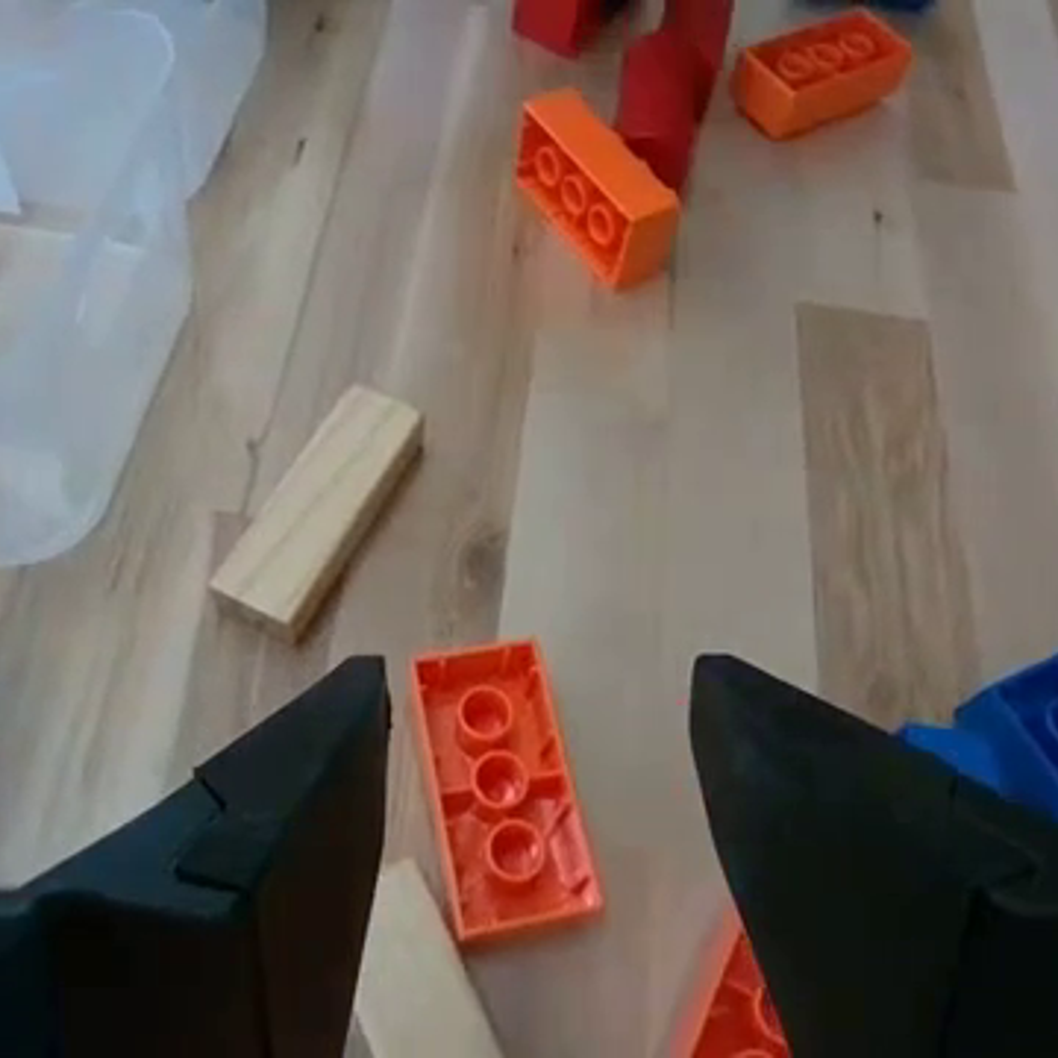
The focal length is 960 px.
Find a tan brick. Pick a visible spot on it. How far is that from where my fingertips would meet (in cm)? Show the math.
Where the fingertips would meet: pixel (537, 704), depth ~ 11.0 cm
Tan brick: pixel (318, 506), depth ~ 26.0 cm
Forward = object depth - fingertip depth = 26.0 - 11.0 = 15.0 cm
Right of the fingertips ~ -4.6 cm
Down from the fingertips ~ -2.7 cm
Total distance = sqrt(forward**2 + right**2 + down**2) = sqrt(15.0**2 + (-4.6)**2 + (-2.7)**2) = 15.9 cm
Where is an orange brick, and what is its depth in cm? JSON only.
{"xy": [501, 792], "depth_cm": 22.3}
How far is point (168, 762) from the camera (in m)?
0.24
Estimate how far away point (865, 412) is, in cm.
30.5
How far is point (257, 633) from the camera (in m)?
0.26
